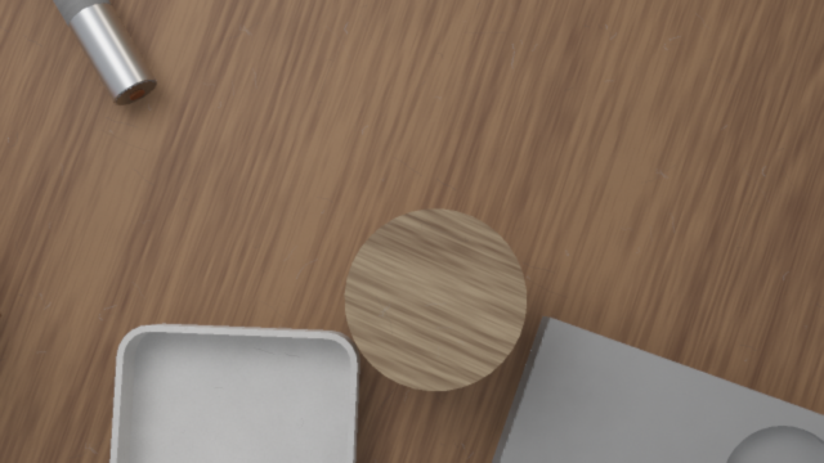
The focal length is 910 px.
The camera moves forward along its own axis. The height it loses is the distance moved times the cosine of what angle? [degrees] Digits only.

4

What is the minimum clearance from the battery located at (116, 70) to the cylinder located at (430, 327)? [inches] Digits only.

4.2

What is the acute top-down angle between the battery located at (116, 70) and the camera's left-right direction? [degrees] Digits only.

59

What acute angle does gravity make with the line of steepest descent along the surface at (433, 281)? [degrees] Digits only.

90

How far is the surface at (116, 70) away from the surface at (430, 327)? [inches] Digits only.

6.2

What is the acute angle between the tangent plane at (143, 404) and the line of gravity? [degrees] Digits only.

90

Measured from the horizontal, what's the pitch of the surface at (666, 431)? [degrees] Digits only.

0

